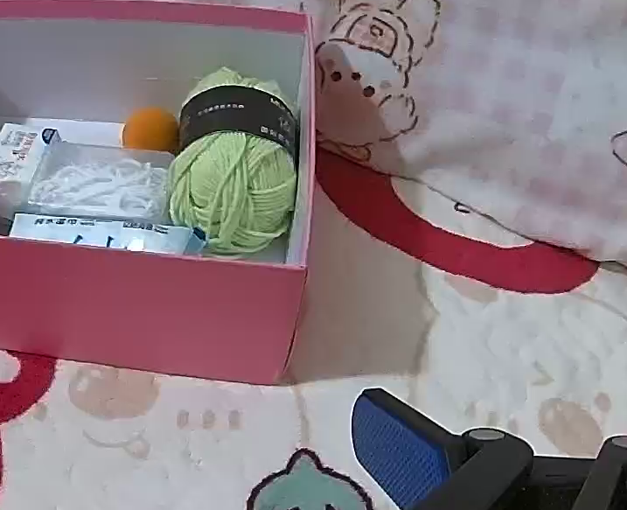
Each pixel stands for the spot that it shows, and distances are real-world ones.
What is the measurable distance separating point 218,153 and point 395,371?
0.156m

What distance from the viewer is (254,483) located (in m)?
0.309

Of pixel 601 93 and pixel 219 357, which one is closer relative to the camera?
pixel 219 357

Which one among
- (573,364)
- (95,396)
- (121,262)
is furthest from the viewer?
(573,364)

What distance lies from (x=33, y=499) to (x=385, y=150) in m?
0.315

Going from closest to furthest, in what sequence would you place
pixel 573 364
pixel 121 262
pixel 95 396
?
pixel 121 262
pixel 95 396
pixel 573 364

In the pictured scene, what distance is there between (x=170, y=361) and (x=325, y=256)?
12.4 cm

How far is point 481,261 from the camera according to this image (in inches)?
16.49

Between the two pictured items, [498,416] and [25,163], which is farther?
[25,163]

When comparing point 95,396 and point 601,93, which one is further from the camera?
point 601,93

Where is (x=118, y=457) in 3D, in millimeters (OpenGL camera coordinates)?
(-94, -102, -305)

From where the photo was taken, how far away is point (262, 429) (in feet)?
1.083

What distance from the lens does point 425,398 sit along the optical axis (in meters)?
0.350

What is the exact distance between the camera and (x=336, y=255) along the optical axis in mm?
409

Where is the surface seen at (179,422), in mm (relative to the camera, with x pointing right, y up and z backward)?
(-67, -86, -325)

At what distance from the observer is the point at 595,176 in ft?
1.322

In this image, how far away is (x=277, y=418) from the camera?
334 mm

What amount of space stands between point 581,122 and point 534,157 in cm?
4.0

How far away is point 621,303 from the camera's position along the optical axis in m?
0.413

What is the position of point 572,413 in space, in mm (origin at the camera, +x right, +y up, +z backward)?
(156, -90, -356)

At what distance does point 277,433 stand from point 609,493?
26.3 centimetres

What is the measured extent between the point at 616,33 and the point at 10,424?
433 mm

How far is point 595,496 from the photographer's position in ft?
0.263
